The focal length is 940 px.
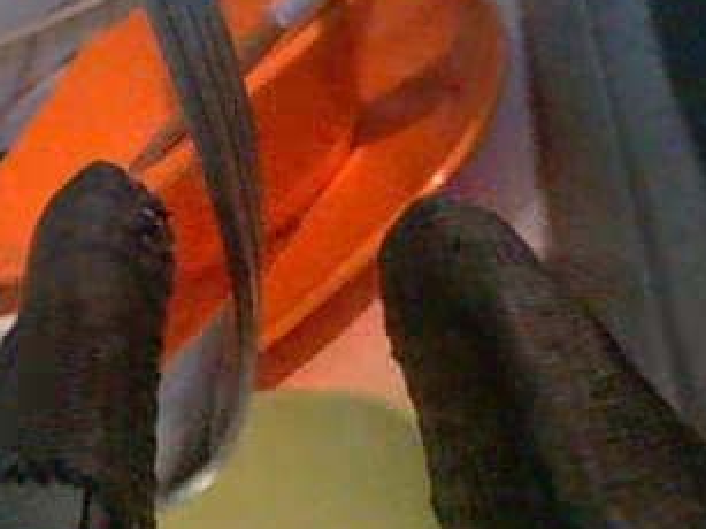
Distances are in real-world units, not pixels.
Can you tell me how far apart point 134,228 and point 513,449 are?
0.136 feet

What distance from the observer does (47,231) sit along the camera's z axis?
0.089 metres

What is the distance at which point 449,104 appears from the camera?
277 mm

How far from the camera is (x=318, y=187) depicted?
28.2 cm

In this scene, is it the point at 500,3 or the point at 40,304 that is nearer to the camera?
the point at 40,304

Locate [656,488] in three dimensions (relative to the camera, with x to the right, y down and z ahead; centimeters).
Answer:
(1.9, 1.5, 6.5)

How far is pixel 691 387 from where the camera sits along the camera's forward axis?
16.9cm

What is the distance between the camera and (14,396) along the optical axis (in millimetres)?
66

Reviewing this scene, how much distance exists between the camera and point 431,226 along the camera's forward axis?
9.5 cm

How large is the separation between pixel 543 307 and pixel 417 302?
1.8 cm

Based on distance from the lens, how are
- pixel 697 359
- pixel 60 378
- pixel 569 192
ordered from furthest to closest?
1. pixel 569 192
2. pixel 697 359
3. pixel 60 378

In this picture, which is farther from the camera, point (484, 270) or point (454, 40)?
point (454, 40)

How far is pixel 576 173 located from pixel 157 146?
0.149 metres

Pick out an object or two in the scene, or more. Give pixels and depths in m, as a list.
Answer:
- thin metal utensil [208, 166]: 0.100 m

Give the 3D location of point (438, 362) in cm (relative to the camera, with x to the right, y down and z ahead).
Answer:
(0.8, 0.9, 8.9)

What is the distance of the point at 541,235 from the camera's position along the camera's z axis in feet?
0.722

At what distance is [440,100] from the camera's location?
0.921 ft
